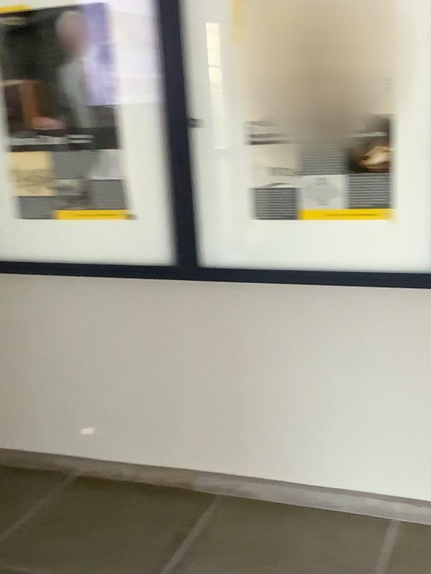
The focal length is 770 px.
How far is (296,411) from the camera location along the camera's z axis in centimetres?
288

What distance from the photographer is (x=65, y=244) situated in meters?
3.13

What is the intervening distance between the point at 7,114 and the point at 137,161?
1.86 feet

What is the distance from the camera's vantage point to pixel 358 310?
2707mm

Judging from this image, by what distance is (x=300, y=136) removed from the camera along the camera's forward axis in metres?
2.62

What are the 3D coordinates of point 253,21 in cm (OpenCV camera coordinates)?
(13, -88, 258)

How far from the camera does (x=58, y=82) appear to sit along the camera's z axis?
2907mm

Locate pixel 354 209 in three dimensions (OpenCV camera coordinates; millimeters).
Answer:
(470, -265, 2599)

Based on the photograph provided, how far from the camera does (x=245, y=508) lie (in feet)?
9.53

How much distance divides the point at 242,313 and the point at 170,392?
467mm

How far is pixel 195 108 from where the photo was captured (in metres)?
2.70

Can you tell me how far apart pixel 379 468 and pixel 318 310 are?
2.09 feet

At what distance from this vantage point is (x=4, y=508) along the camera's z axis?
9.90ft

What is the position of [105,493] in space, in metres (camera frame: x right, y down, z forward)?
(-0.44, 0.83, 3.08)

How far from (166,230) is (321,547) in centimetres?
126

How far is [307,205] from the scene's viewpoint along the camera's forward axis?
8.72ft

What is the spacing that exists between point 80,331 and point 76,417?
15.3 inches
